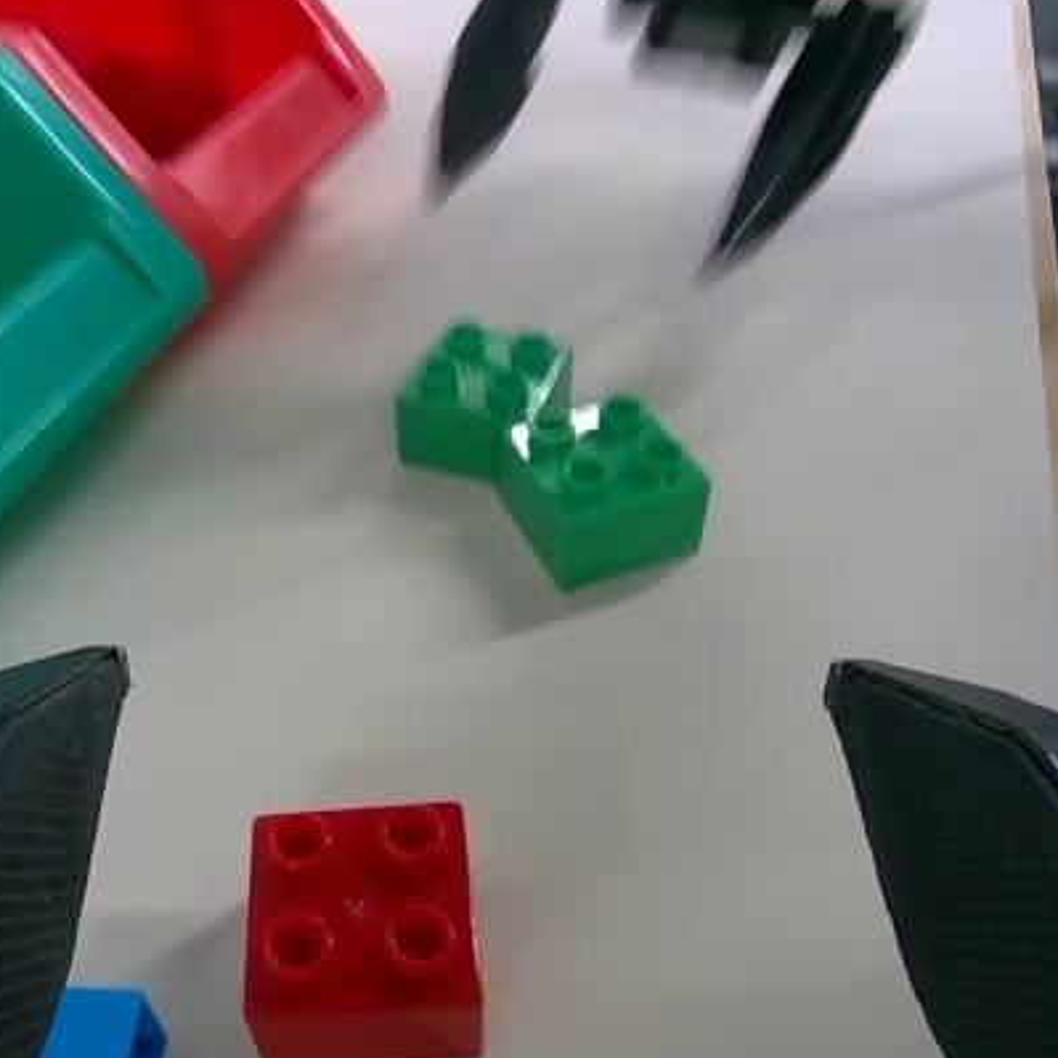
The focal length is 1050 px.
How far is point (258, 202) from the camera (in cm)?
27.8
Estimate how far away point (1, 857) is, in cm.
7.1
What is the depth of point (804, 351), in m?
0.266
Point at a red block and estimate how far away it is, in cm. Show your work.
Location: (367, 932)
Endpoints: (246, 944), (477, 930)
Size in pixels = sqrt((477 - 246)**2 + (944 - 930)**2) = 231 px
Real size ~ 3.2 cm
Depth = focal length * real size / size in pixels = 1050 * 3.2 / 231 = 14.5 cm
